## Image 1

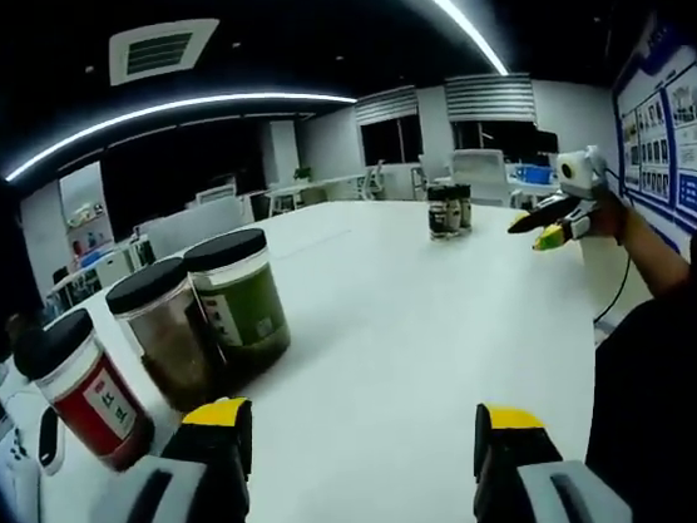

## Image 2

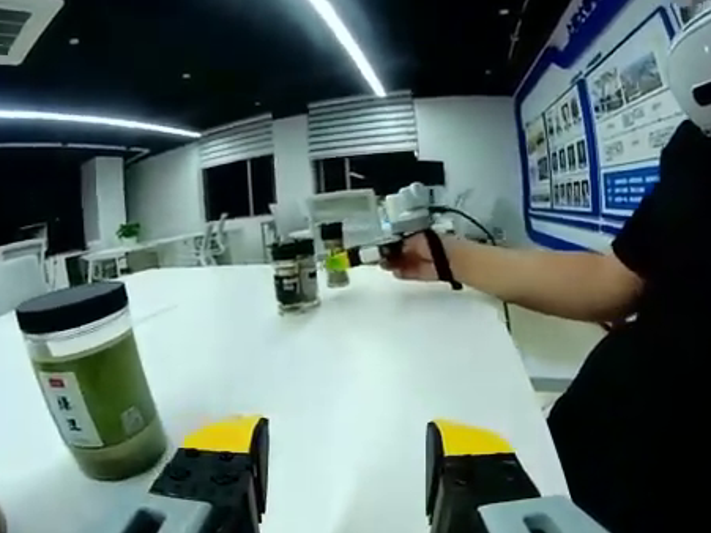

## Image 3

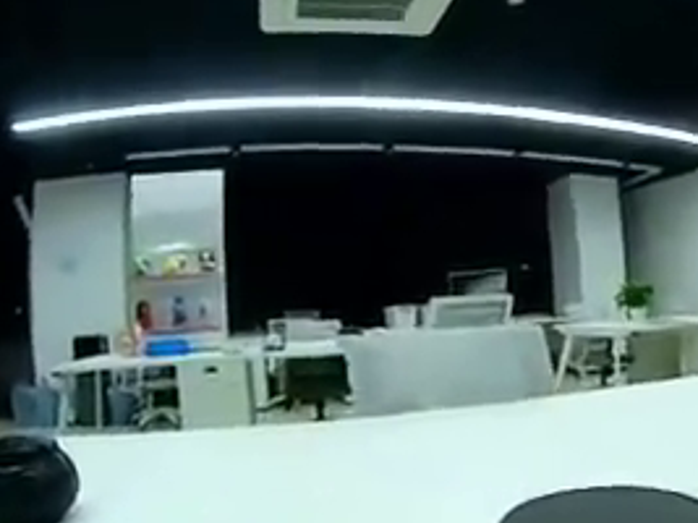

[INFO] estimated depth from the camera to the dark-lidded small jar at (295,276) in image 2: 487 mm
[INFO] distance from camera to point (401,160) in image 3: 5469 mm
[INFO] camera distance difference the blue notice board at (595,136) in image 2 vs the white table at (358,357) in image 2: 1436 mm
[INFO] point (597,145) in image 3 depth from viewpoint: 5130 mm
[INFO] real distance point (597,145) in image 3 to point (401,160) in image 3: 2008 mm
